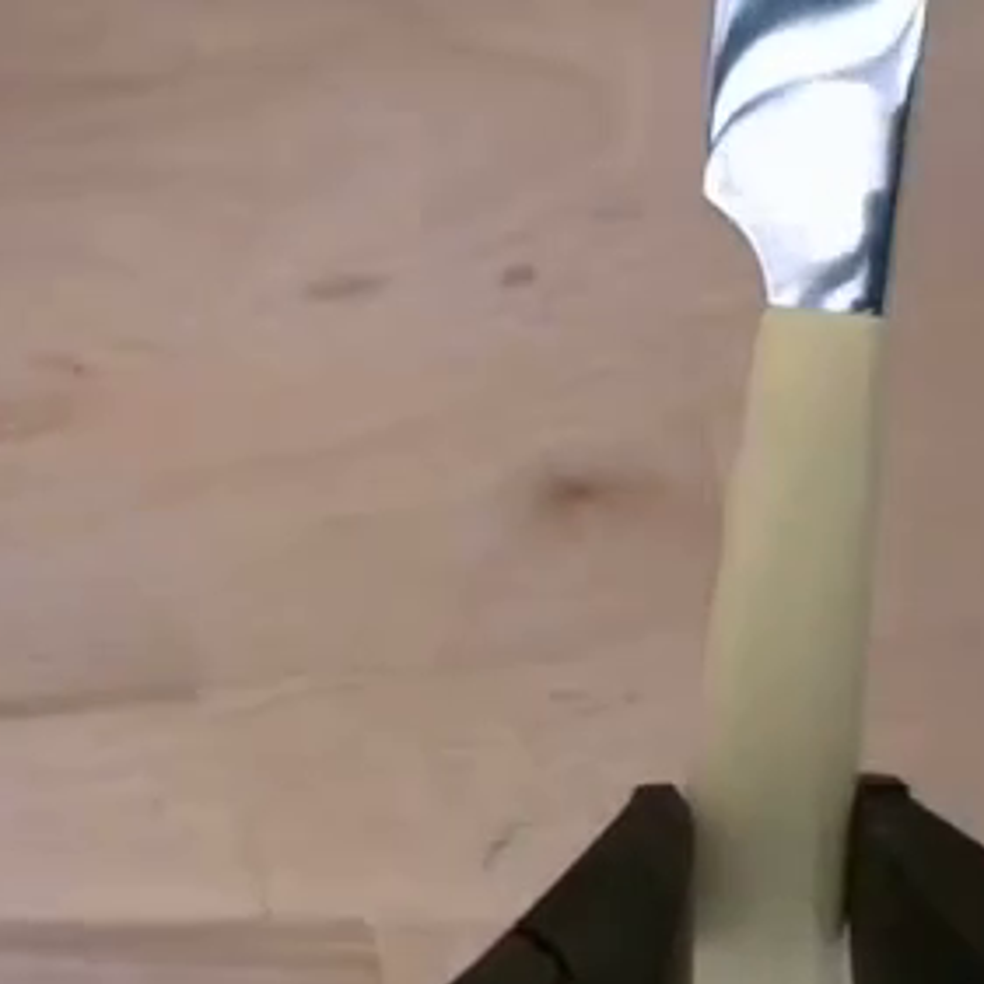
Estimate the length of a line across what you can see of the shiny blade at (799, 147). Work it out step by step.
Actual size ≈ 1.7 cm
Endpoints: (709, 138), (900, 159)
Size in pixels = √((900 - 709)² + (159 - 138)²) = 192 px
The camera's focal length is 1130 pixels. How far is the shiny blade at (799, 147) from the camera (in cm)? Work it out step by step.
Depth = focal length · actual size / size in pixels = 1130 · 1.7 / 192 = 10.0 cm
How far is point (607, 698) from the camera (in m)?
0.173
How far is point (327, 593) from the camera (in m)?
0.180
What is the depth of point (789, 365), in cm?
9.8
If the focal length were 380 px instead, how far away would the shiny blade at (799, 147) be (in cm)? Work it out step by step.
Depth = focal length · actual size / size in pixels = 380 · 1.7 / 192 = 3.4 cm
